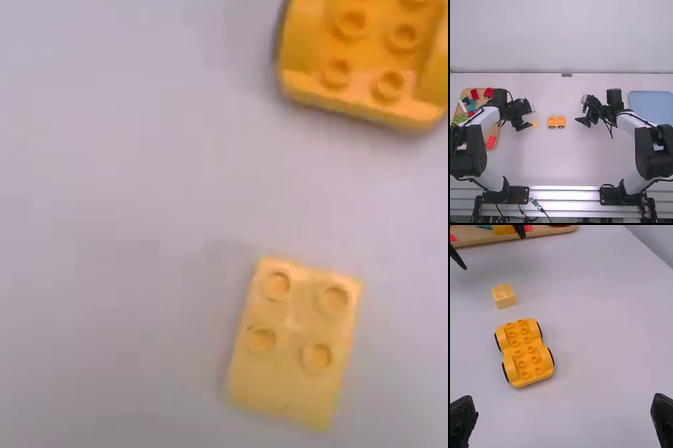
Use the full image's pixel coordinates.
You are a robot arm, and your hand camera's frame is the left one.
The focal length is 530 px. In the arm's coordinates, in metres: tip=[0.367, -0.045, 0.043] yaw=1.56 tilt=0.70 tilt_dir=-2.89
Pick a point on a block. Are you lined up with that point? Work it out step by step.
Block: at (293, 342)
Going straight down, the gripper lands at: (260, 386)
Error right in the picture ~ 0.010 m
Error up in the picture ~ 0.012 m
Picture right, in the arm's axes = (cos(yaw), sin(yaw)) = (cos(1.56), sin(1.56)) = (0.011, 1.000)
Picture up, in the arm's axes = (-sin(yaw), cos(yaw)) = (-1.000, 0.011)
Move = error right * picture right + error up * picture up = 0.010 * (0.011, 1.000) + 0.012 * (-1.000, 0.011) = (-0.012, 0.010) m
New position = tip + move = (0.367, -0.045) + (-0.012, 0.010) = (0.355, -0.035) m
Distance to move = sqrt((-0.012)**2 + 0.010**2) = 0.016 m
Lined up (within 0.02 m)? 0.016 < 0.02, so yes
